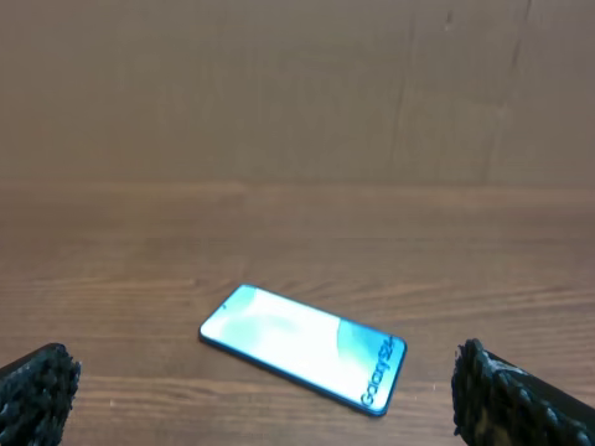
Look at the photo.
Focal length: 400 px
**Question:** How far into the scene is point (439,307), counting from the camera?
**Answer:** Around 15.1 inches.

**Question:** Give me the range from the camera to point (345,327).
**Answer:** The depth is 13.4 inches.

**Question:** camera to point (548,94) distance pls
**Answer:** Looks like 23.1 inches.

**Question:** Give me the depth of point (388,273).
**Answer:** Around 16.8 inches.

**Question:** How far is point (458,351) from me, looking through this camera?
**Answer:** That's 13.2 inches.

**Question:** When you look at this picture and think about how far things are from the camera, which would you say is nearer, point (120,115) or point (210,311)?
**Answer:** Should be point (210,311).

